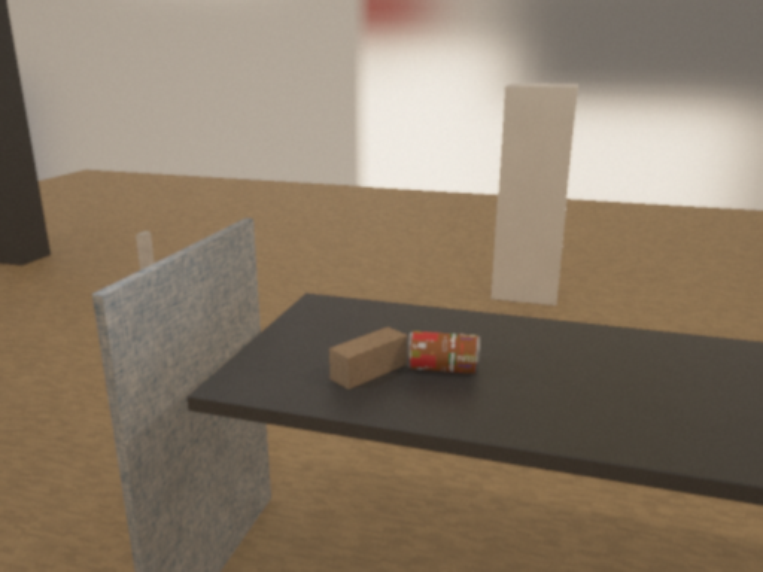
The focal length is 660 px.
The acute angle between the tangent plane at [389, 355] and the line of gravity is 0°.
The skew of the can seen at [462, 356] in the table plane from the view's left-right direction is 9°.
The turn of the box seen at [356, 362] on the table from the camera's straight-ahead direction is 47°.
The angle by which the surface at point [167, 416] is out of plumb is 0°.
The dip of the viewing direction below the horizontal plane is 20°.
